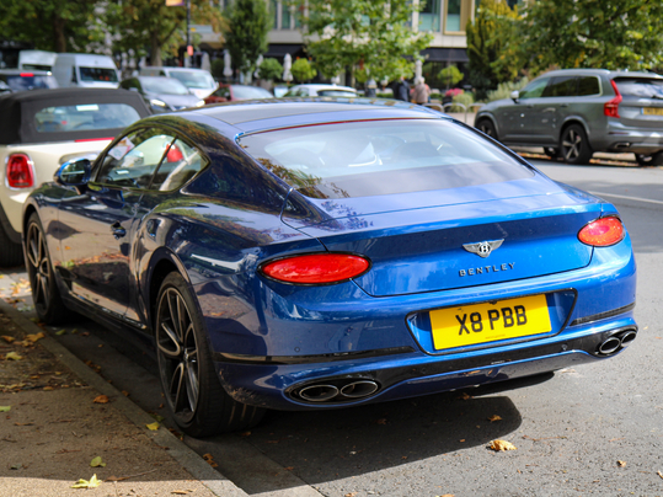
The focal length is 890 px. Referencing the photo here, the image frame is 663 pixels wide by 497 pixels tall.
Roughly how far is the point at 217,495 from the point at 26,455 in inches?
40.5

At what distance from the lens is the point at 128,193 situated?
493 centimetres

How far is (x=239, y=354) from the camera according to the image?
361 centimetres

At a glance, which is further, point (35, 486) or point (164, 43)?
point (164, 43)

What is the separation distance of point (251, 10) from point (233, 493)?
2560 inches

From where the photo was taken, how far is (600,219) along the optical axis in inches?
154

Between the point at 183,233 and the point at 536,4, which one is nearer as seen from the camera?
the point at 183,233

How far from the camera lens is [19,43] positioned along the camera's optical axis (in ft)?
158

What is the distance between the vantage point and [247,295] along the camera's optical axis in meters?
3.51

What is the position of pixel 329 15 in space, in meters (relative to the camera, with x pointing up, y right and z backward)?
(8.30, -0.09, -31.75)

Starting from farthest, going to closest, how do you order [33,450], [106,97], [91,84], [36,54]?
[36,54] → [91,84] → [106,97] → [33,450]

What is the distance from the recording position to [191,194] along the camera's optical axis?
14.0ft

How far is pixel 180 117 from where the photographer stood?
4861mm

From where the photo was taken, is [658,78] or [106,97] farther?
[658,78]

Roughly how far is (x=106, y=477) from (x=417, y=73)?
49.9 metres

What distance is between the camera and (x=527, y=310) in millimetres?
3623

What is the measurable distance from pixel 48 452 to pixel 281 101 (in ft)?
7.62

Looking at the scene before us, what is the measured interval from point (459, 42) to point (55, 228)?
64753 mm

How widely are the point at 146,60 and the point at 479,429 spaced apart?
6477 centimetres

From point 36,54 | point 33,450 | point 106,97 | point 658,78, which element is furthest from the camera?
point 36,54

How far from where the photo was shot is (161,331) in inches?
171

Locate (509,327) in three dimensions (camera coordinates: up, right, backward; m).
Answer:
(-0.32, 0.72, -3.59)

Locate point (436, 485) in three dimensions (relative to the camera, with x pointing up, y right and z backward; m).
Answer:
(-0.94, 0.41, -3.53)
